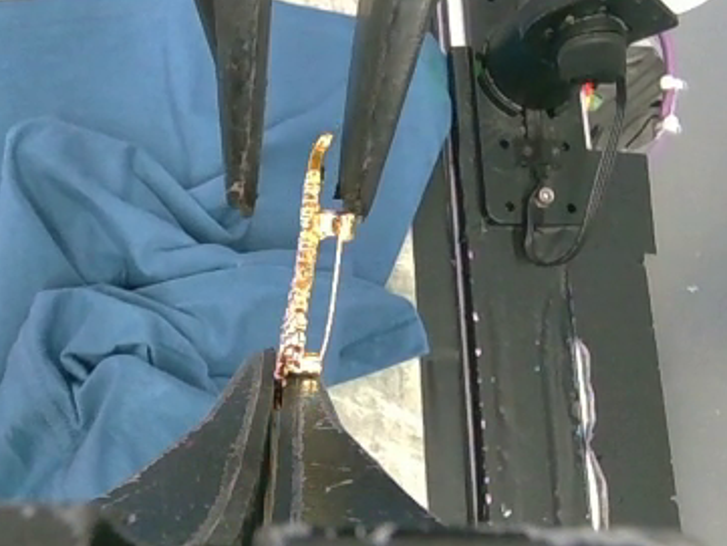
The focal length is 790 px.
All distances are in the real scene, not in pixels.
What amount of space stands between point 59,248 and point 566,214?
11.63 inches

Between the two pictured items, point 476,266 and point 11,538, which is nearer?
point 11,538

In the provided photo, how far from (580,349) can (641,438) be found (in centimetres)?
6.2

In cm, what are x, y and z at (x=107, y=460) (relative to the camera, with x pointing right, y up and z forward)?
(-9.8, -7.2, 29.4)

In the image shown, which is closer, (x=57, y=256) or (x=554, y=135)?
(x=57, y=256)

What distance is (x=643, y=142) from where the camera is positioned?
1.697ft

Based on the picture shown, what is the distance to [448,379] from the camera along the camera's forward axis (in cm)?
46.1

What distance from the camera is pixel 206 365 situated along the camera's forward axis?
34.5 centimetres

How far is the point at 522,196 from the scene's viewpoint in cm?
48.4

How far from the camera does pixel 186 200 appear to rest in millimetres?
404

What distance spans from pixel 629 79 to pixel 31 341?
1.302 feet

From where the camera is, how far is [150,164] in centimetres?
39.4

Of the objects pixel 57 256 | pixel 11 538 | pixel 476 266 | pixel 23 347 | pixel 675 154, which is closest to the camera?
pixel 11 538

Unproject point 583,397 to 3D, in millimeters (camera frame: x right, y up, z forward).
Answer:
(128, -73, 467)

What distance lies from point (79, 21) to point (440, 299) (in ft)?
0.879

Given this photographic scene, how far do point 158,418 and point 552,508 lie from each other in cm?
24.7

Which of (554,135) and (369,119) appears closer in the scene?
(369,119)

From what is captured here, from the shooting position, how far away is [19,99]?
0.435 meters

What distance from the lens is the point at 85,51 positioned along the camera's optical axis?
45.0 centimetres

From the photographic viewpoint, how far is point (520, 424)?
0.458 m

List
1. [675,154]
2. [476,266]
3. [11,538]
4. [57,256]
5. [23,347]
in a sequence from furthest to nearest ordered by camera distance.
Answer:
[675,154], [476,266], [57,256], [23,347], [11,538]

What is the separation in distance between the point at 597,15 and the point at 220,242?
0.217 meters

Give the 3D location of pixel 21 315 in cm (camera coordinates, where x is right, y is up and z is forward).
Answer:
(-14.8, -1.8, 33.1)
